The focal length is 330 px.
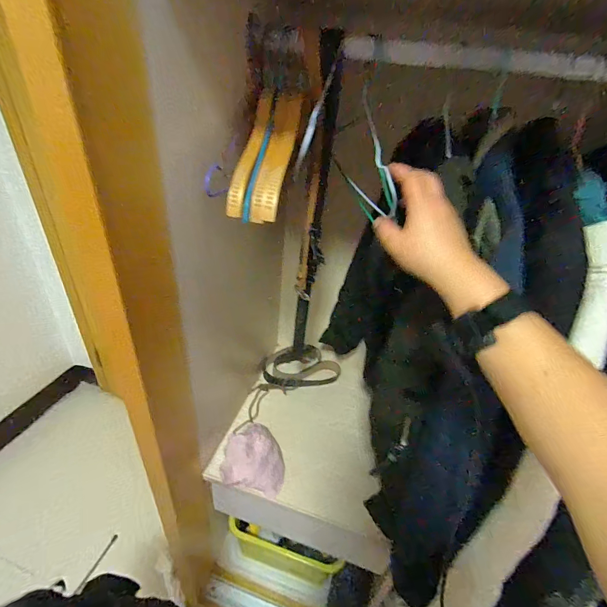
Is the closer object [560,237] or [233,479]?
[560,237]

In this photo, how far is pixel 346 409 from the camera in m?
1.088

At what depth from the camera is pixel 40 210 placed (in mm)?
625

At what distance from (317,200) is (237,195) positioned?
22.5 cm

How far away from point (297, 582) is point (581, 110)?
139.3 centimetres

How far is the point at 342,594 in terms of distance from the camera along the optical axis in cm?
103.0

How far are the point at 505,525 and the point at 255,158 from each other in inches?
34.62

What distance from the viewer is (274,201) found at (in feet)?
1.517

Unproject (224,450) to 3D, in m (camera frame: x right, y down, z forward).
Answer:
(-0.196, 0.364, 0.822)

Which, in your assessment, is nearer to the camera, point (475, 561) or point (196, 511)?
point (475, 561)

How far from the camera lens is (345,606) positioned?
102.5cm

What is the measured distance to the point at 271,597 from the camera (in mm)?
1109

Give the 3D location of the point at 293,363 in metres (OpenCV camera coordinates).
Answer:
(-0.034, 0.208, 1.153)

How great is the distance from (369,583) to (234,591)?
0.480m

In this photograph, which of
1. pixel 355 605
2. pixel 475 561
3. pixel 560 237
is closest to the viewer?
pixel 560 237

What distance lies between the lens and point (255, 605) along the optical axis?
1.115m

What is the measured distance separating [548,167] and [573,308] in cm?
17.2

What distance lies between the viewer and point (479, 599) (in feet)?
2.340

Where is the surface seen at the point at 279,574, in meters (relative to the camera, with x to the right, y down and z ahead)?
(-0.078, 0.898, 1.100)

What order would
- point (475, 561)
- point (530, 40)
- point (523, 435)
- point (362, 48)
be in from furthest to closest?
point (475, 561)
point (362, 48)
point (530, 40)
point (523, 435)

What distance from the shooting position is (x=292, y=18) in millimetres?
501

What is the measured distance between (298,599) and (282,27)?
4.938 ft

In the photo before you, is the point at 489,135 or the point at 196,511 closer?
the point at 489,135
